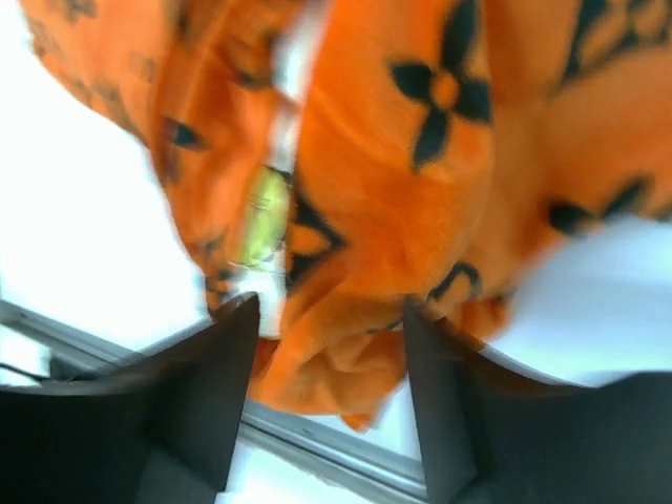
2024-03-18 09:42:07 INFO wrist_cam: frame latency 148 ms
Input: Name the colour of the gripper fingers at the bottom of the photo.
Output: Black
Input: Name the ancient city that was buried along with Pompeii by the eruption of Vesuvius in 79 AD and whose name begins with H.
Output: Herculaneum
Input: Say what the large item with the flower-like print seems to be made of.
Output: Soft, plush fabric
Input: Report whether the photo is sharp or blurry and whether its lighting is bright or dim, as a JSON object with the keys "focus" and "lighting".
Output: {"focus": "blurry", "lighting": "bright"}
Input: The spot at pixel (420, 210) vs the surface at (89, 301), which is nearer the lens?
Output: the spot at pixel (420, 210)
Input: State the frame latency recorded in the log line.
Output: The recorded frame latency was 148 ms.
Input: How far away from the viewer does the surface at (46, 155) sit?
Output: 22.4in
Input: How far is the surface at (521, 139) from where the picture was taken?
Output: 7.0in
